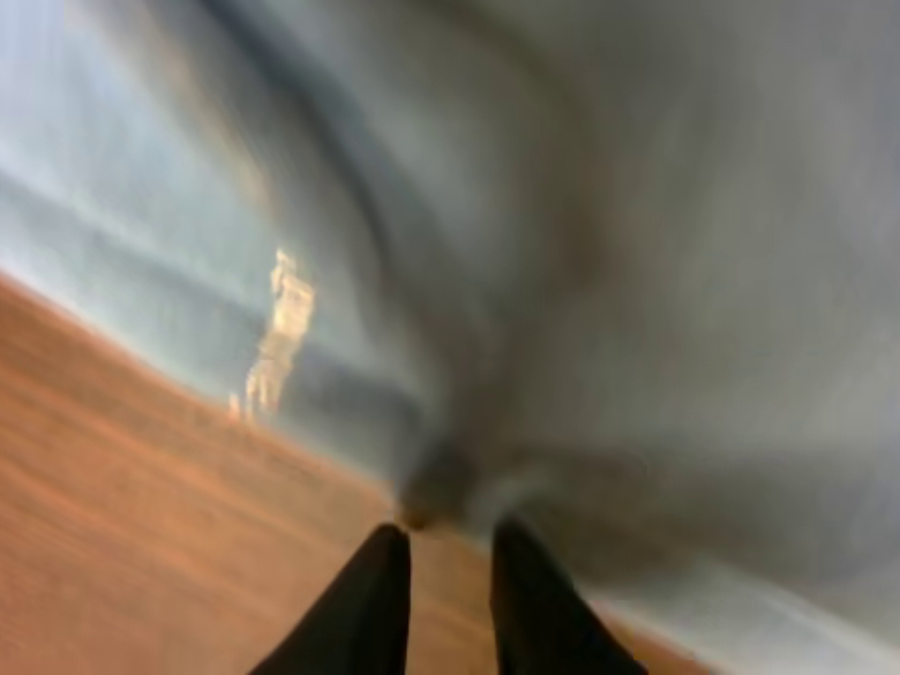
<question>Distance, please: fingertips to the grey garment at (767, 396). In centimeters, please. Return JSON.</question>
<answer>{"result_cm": 5.3}</answer>
